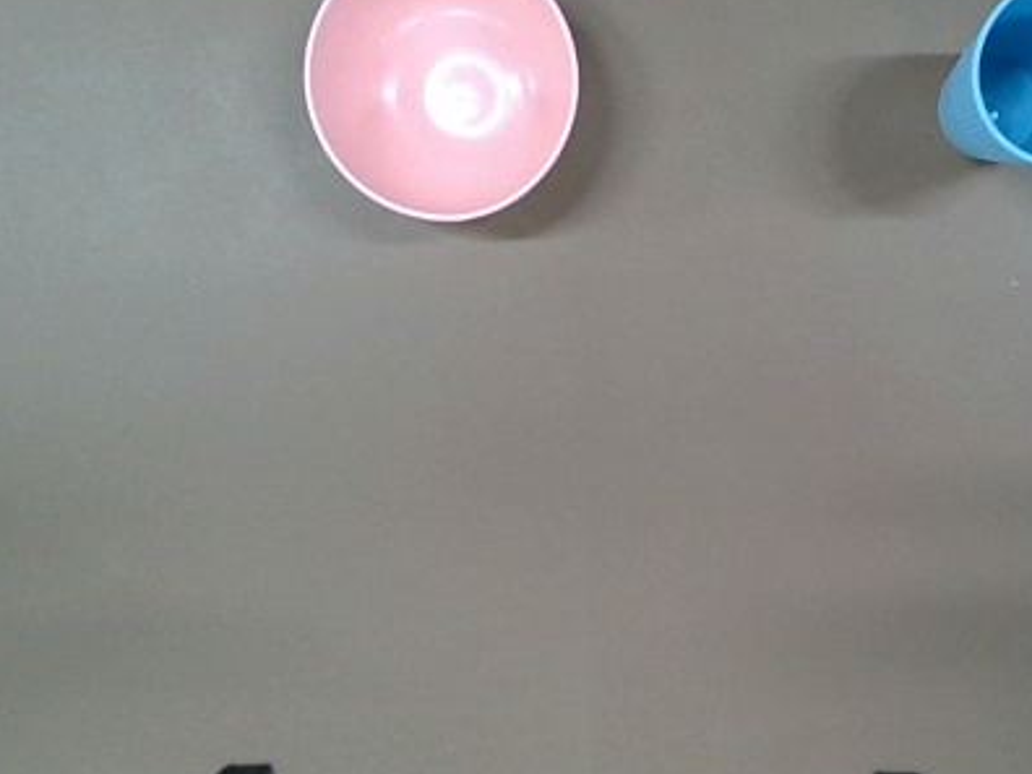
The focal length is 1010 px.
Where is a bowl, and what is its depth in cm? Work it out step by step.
Position in the image: (444, 69)
Edges: (306, 78), (577, 78)
Apparent span = 577 - 306 = 271 px
Actual span ≈ 13.5 cm
Distance = focal length · actual span / apparent span = 1010 · 13.5 / 271 = 50.3 cm
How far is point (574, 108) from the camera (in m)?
0.545
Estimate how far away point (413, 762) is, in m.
0.600
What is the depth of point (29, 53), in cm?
54.6
